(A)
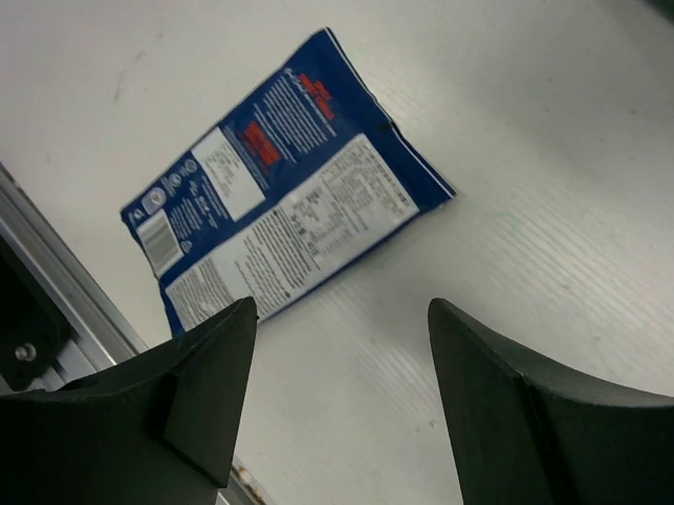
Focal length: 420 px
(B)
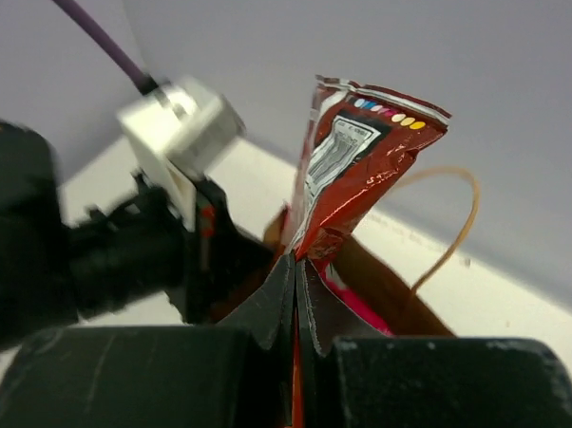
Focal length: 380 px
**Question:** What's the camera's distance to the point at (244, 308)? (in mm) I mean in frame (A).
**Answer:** 136 mm

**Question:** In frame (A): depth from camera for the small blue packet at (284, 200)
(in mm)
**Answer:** 252 mm

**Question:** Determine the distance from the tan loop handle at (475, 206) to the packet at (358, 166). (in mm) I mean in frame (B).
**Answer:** 433 mm

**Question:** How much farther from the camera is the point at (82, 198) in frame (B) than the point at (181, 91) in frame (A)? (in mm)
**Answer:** 373 mm

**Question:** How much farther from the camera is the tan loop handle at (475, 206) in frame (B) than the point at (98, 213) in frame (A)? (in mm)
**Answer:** 200 mm

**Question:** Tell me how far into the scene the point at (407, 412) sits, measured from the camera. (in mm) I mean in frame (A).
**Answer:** 235 mm

